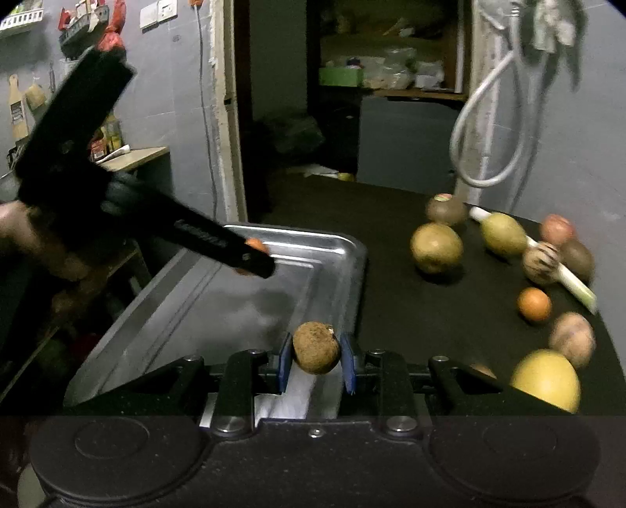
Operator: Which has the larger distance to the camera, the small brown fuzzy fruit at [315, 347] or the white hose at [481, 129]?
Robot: the white hose
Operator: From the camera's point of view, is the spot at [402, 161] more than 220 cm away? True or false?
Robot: false
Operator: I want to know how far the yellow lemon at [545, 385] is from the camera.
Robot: roughly 13.5 cm
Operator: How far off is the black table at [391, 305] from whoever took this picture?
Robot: roughly 26.8 cm
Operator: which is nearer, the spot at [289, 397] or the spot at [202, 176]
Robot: the spot at [289, 397]
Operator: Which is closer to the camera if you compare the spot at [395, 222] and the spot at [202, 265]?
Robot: the spot at [202, 265]
